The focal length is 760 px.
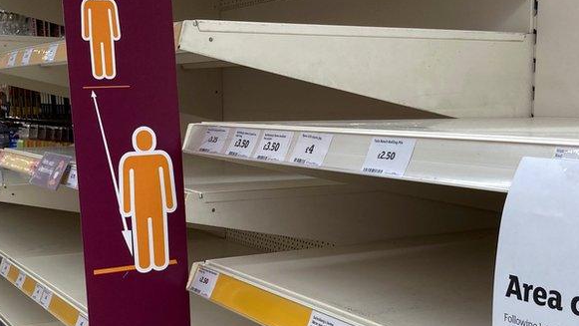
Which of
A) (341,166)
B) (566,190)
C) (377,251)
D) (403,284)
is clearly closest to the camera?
(566,190)

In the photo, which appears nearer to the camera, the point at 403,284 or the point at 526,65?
the point at 403,284

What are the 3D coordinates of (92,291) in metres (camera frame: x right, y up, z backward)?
(-0.33, -0.22, -1.26)

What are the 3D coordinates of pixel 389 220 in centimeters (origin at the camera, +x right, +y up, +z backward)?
(20, -12, -155)

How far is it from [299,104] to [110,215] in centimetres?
86

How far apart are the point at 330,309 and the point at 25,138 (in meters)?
1.92

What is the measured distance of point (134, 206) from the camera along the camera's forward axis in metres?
1.27

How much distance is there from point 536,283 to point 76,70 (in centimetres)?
85

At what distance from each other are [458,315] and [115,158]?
0.61 meters

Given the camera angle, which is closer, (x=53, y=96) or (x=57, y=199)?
(x=57, y=199)

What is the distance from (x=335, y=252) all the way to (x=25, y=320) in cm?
128

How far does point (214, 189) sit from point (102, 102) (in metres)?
0.28

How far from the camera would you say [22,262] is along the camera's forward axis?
7.02 feet

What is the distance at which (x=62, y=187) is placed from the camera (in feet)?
7.47

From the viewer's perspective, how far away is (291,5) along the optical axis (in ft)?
6.84

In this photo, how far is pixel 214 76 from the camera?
2430 millimetres

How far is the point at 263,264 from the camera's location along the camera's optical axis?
4.31ft

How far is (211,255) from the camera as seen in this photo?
7.16 feet

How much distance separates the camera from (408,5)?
1.69 metres

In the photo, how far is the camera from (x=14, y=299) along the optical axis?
100 inches

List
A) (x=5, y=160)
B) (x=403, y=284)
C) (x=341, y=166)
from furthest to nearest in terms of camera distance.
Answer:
(x=5, y=160) > (x=403, y=284) > (x=341, y=166)

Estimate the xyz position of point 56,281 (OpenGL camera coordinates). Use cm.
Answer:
(-59, -30, -190)

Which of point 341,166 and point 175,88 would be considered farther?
point 175,88
